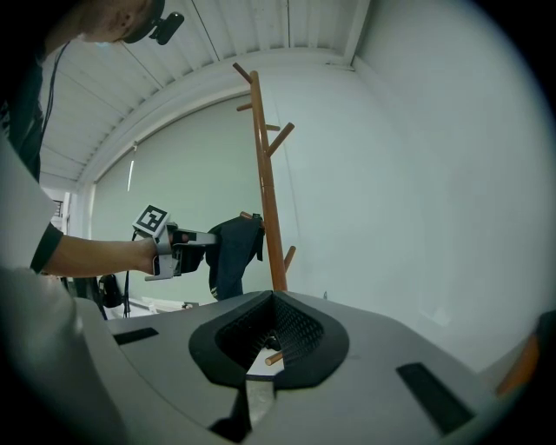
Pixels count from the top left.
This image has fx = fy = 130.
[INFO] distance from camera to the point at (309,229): 68 cm
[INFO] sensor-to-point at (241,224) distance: 30 cm
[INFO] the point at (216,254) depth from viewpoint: 29 cm
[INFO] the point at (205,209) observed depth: 95 cm
